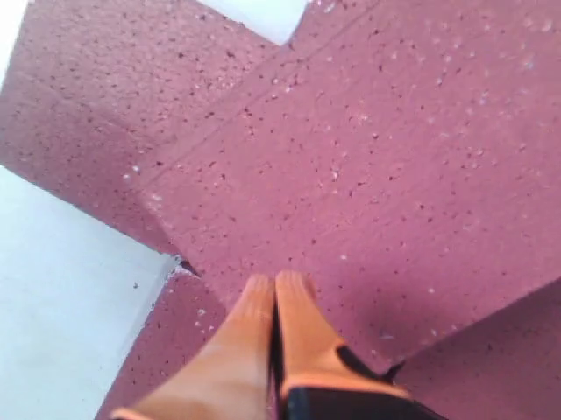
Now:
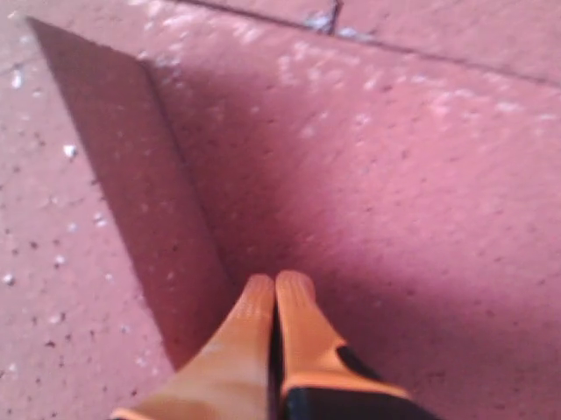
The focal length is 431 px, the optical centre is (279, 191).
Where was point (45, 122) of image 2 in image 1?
out of view
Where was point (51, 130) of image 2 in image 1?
out of view
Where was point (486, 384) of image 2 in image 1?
out of view
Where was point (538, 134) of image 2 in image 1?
out of view
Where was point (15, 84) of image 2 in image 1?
out of view
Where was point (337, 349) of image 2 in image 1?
on the gripper
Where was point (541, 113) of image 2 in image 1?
out of view
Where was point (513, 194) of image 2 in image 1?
out of view
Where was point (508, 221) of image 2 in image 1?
out of view
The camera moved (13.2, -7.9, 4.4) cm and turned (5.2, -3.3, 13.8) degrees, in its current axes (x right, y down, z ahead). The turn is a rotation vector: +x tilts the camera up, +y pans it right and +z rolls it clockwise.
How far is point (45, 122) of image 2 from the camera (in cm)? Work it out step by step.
Same point in image 1: out of view, so can't triangulate
Depth by eye ≈ 8.9 cm
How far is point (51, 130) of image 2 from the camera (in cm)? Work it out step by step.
Same point in image 1: out of view, so can't triangulate
Depth by eye ≈ 8.9 cm
